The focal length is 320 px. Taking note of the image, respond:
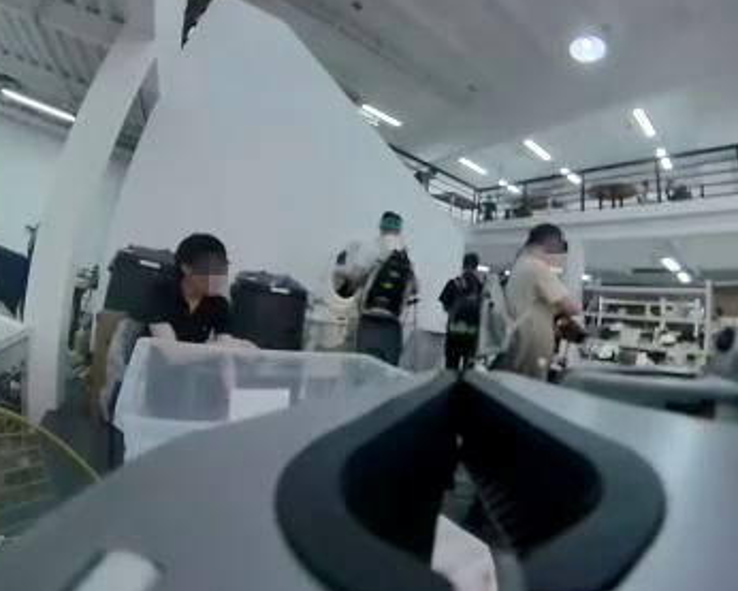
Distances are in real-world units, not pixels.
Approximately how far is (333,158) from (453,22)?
395.3 cm

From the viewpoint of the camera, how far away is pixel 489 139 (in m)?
6.517

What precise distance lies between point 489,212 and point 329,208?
425.7 cm

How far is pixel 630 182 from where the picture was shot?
4219 millimetres

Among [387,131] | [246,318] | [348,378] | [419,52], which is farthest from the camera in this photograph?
[387,131]

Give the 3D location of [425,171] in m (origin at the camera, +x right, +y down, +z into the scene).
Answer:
(1.116, -2.554, 6.270)

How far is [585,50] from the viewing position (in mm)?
3019

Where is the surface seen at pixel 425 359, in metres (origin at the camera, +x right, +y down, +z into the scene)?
(0.661, 0.789, 3.939)

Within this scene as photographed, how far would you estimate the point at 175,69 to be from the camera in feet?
7.835

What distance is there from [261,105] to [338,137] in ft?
2.940

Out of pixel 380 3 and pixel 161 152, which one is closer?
pixel 161 152

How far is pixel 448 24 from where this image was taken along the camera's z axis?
14.439 feet

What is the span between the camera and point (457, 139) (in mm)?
7197

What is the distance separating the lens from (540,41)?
4.065 meters

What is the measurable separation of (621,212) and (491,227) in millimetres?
2677

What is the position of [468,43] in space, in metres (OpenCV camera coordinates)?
(1.694, -4.744, 4.688)

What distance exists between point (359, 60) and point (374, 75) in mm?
525

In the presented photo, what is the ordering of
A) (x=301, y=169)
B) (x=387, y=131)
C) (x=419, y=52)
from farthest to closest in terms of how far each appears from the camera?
(x=387, y=131), (x=419, y=52), (x=301, y=169)

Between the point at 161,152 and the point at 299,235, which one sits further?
the point at 299,235

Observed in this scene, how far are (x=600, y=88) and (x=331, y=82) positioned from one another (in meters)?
5.260

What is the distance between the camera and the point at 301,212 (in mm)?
3249

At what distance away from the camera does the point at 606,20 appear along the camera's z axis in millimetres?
3046

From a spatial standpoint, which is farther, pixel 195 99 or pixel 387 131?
pixel 387 131
